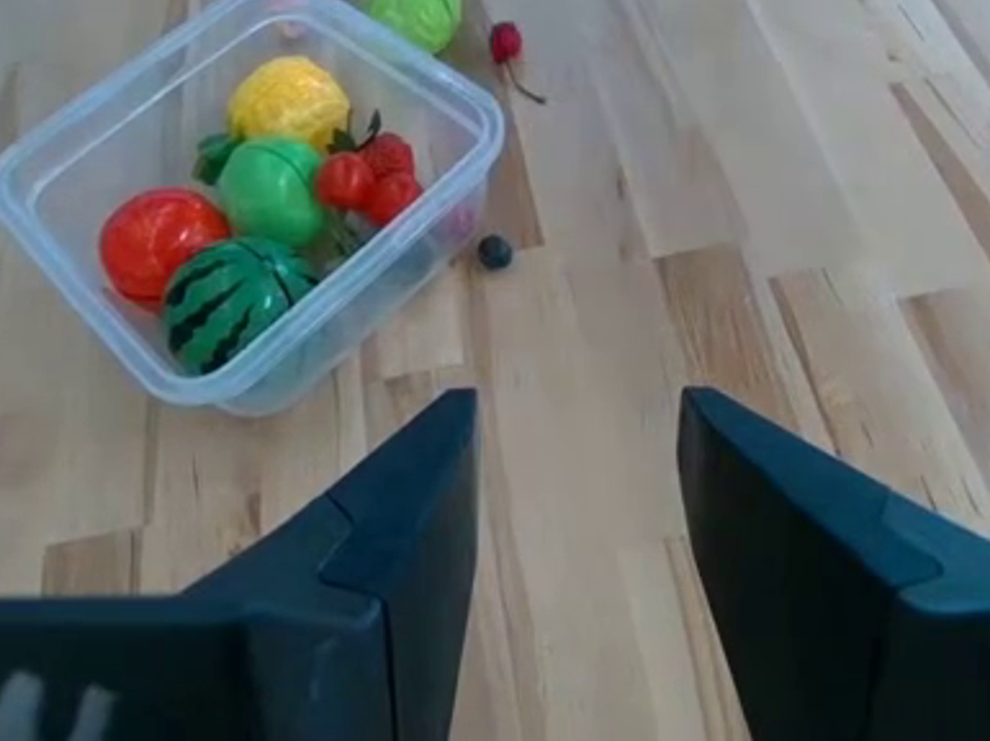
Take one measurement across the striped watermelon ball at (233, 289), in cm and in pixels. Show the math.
True size: about 5.8 cm
Edges: (169, 343), (283, 247)
Size in the image = sqrt((283 - 169)^2 + (343 - 247)^2) = 149 px
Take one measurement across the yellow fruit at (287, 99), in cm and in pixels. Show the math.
True size: about 5.6 cm
Edges: (234, 91), (349, 110)
Size in the image = sqrt((349 - 234)^2 + (110 - 91)^2) = 117 px
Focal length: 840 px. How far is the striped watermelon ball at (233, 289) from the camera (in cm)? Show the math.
Distance = focal length * true size / size in the image = 840 * 5.8 / 149 = 32.7 cm
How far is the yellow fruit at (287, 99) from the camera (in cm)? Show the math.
Distance = focal length * true size / size in the image = 840 * 5.6 / 117 = 40.2 cm
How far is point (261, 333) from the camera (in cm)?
32.1
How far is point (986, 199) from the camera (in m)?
0.372
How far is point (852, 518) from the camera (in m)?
0.069
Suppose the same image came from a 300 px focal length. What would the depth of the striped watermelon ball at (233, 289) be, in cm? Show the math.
Distance = focal length * true size / size in the image = 300 * 5.8 / 149 = 11.7 cm
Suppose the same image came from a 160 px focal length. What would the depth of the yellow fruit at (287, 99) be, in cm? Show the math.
Distance = focal length * true size / size in the image = 160 * 5.6 / 117 = 7.7 cm
